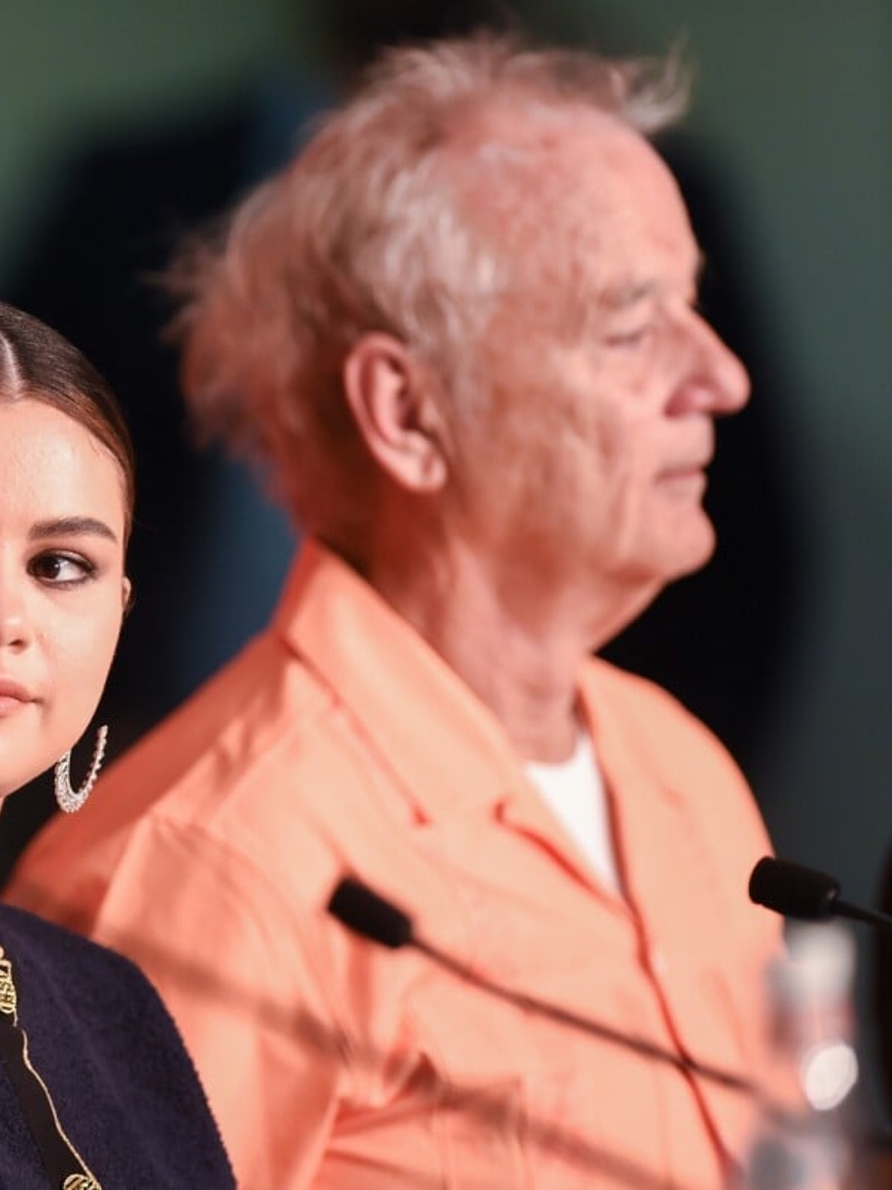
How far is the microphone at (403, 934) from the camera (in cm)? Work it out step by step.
Edge pixels: (335, 884), (761, 1098)
Actual size across the line of sight: about 20.8 cm
Apparent size = sqrt((761 - 335)^2 + (1098 - 884)^2) = 477 px
Focal length: about 16830 px
Depth = focal length * actual size / apparent size = 16830 * 20.8 / 477 = 733.9 cm
